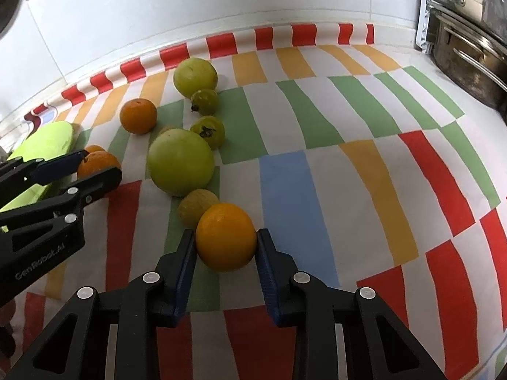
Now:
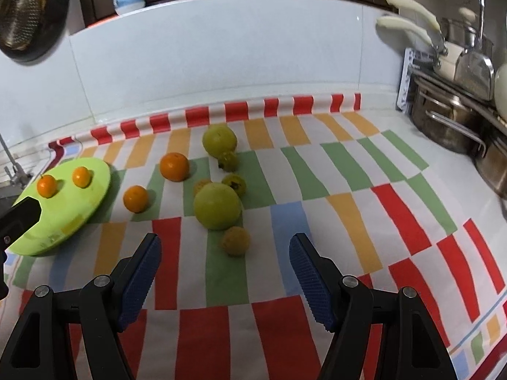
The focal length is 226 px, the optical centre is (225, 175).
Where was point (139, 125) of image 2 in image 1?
[110, 77]
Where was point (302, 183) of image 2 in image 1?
[306, 125]
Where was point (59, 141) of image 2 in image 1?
[33, 111]
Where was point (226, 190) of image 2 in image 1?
[187, 140]
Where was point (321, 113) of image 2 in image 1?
[326, 45]
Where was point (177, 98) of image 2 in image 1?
[150, 39]
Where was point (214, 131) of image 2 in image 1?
[185, 65]
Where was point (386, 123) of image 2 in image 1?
[407, 60]
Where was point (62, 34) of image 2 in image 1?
[20, 1]
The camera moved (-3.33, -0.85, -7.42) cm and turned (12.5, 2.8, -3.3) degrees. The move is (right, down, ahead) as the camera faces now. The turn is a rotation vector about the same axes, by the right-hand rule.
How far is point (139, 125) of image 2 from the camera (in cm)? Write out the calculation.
In image 1: (110, 77)
Lens distortion: too large to triangulate
Depth by eye ≈ 41.5 cm
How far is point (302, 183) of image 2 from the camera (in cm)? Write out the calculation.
In image 1: (306, 125)
Lens distortion: small
Corrected for the turn = (306, 125) rotated by (-12.5, -2.8, 3.3) degrees = (293, 180)
Shift in x = 293 − 302 = -9 px, too small to triangulate
Depth by eye ≈ 27.7 cm
